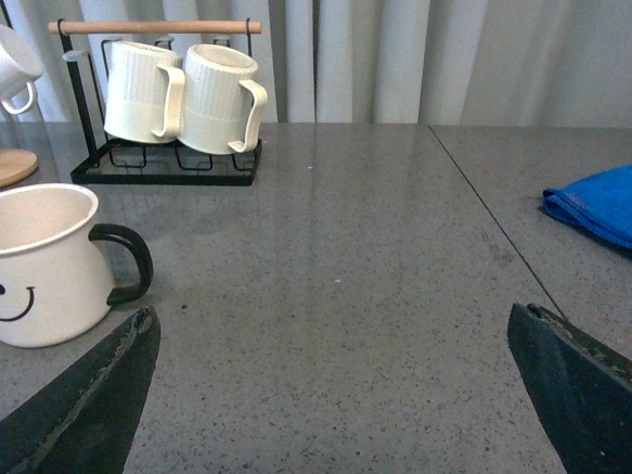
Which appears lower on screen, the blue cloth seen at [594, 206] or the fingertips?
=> The fingertips are lower in the photo.
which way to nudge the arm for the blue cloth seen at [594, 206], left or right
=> Easy: right.
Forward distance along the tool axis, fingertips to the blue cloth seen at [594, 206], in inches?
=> Close to 11.1 in.
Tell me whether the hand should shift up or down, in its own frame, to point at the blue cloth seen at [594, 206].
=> Move the gripper down.
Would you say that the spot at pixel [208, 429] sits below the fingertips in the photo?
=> Yes.
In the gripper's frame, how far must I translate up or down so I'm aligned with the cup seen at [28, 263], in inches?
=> It's 3.0 in down in the gripper's frame.
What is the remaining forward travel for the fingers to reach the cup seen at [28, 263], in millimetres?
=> I'd say 125 mm.
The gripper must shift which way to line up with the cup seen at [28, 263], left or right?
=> left
